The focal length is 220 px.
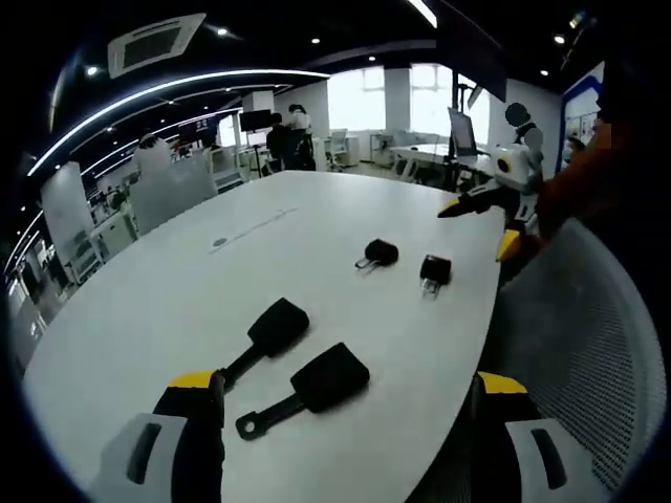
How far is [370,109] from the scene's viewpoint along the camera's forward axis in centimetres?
406.4

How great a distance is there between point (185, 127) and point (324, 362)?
6.99m

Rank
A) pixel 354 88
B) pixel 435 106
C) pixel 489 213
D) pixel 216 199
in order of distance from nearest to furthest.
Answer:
pixel 489 213 < pixel 216 199 < pixel 435 106 < pixel 354 88

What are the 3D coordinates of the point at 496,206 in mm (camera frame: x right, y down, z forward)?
(505, -199, 599)

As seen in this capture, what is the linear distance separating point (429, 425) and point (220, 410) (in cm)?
19.5

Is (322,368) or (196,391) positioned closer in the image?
(196,391)

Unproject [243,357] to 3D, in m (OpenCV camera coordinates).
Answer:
(-0.123, 0.111, 0.233)

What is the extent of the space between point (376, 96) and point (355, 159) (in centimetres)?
161.2

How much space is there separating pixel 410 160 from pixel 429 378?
2563mm

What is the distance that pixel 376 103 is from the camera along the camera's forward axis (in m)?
3.90

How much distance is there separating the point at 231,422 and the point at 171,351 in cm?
15.2

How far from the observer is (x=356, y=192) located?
68.3cm

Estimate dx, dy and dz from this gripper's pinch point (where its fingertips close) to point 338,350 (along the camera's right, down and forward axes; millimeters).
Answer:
(-11, 27, 100)

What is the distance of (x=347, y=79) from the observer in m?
3.89

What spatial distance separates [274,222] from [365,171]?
3.92 metres

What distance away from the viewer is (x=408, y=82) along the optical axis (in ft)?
10.76

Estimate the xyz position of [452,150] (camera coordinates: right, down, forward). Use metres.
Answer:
(0.510, -0.553, 0.866)

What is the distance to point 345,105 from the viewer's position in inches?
168.10

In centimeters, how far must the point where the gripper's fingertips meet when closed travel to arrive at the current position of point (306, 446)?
12.8

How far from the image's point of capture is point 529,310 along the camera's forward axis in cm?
22.1

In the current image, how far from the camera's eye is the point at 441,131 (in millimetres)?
3520

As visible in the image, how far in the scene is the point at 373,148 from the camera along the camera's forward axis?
441.0 centimetres

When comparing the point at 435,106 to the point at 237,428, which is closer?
the point at 237,428

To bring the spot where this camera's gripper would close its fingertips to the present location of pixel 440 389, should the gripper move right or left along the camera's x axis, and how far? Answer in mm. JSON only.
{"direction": "right", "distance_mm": 100}

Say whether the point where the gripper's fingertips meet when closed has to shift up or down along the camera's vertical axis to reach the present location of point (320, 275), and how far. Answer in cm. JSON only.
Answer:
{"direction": "up", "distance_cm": 4.4}

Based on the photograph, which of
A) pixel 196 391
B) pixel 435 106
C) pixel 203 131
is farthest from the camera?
pixel 203 131

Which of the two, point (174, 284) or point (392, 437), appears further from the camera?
point (174, 284)
